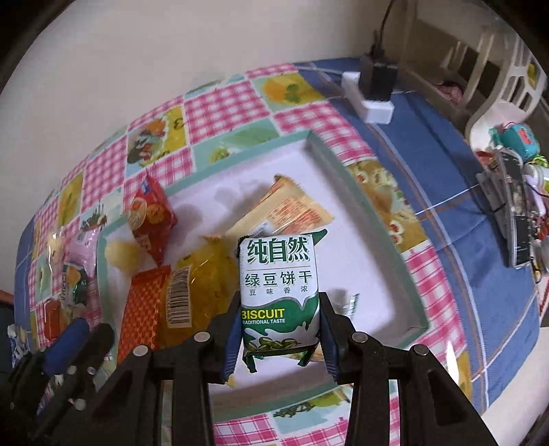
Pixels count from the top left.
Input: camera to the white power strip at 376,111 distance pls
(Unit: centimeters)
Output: 22.8 cm
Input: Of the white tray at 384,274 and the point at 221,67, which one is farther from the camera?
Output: The point at 221,67
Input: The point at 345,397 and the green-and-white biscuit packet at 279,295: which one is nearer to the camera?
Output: The green-and-white biscuit packet at 279,295
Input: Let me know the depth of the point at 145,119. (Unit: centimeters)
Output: 29.0 cm
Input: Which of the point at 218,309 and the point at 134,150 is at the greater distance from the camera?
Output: The point at 134,150
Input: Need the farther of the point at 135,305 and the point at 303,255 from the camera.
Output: The point at 135,305
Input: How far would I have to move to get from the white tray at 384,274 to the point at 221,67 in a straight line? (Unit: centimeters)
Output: 42.9 cm
